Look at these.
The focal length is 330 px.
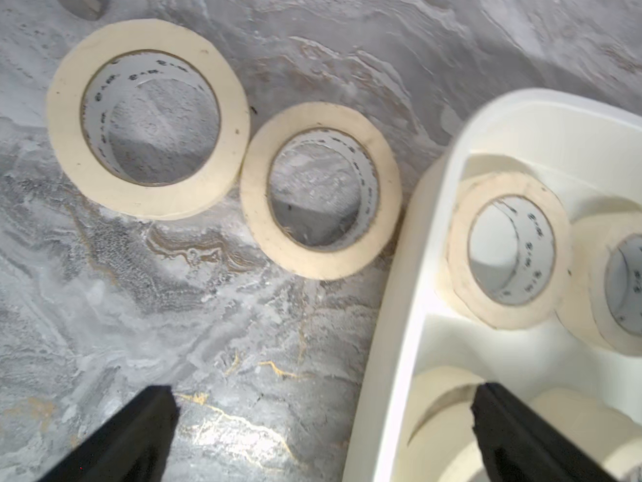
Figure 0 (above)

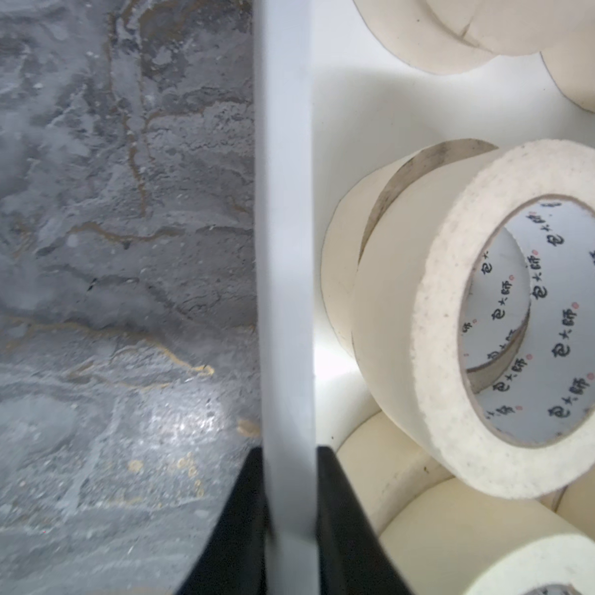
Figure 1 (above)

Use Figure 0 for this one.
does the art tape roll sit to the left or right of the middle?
left

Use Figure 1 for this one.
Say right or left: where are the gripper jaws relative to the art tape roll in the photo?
left

